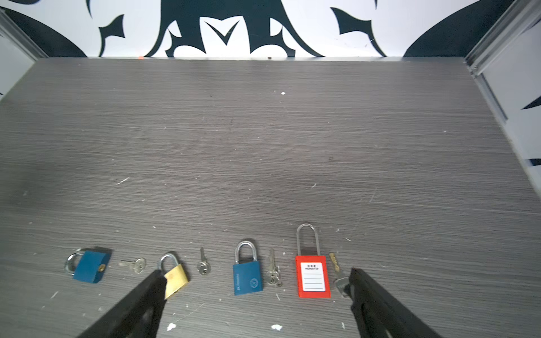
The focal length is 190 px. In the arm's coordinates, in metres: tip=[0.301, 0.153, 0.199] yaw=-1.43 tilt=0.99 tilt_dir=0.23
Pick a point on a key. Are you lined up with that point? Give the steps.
Key: pixel (336, 269)
Going straight down, the gripper lands at: (275, 282)
Gap right in the image: about 0.085 m
Gap up in the image: about 0.014 m
Image right, in the arm's axes = (cos(yaw), sin(yaw)) = (cos(-1.43), sin(-1.43)) = (0.140, -0.990)
Image up, in the arm's axes = (-sin(yaw), cos(yaw)) = (0.990, 0.140)
Move = gap right * image right + gap up * image up = 0.085 * (0.140, -0.990) + 0.014 * (0.990, 0.140) = (0.026, -0.082) m
Goal = tip + move = (0.301, 0.153) + (0.026, -0.082) = (0.327, 0.071) m
Distance to move = sqrt(0.026^2 + (-0.082)^2) = 0.086 m
Lined up (within 0.02 m)? 0.086 >= 0.02, so no
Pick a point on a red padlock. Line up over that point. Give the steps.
Red padlock: pixel (313, 276)
Going straight down, the gripper lands at: (275, 282)
Gap right in the image: about 0.049 m
Gap up in the image: about 0.006 m
Image right, in the arm's axes = (cos(yaw), sin(yaw)) = (cos(-1.43), sin(-1.43)) = (0.140, -0.990)
Image up, in the arm's axes = (-sin(yaw), cos(yaw)) = (0.990, 0.140)
Move = gap right * image right + gap up * image up = 0.049 * (0.140, -0.990) + 0.006 * (0.990, 0.140) = (0.013, -0.048) m
Goal = tip + move = (0.301, 0.153) + (0.013, -0.048) = (0.314, 0.105) m
Distance to move = sqrt(0.013^2 + (-0.048)^2) = 0.050 m
Lined up before moving (within 0.02 m)? 0.050 >= 0.02, so no
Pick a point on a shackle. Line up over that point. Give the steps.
Shackle: pixel (306, 236)
Going straight down, the gripper lands at: (275, 282)
Gap right in the image: about 0.049 m
Gap up in the image: about 0.056 m
Image right, in the arm's axes = (cos(yaw), sin(yaw)) = (cos(-1.43), sin(-1.43)) = (0.140, -0.990)
Image up, in the arm's axes = (-sin(yaw), cos(yaw)) = (0.990, 0.140)
Move = gap right * image right + gap up * image up = 0.049 * (0.140, -0.990) + 0.056 * (0.990, 0.140) = (0.062, -0.041) m
Goal = tip + move = (0.301, 0.153) + (0.062, -0.041) = (0.363, 0.112) m
Distance to move = sqrt(0.062^2 + (-0.041)^2) = 0.074 m
Lined up before moving (within 0.02 m)? 0.074 >= 0.02, so no
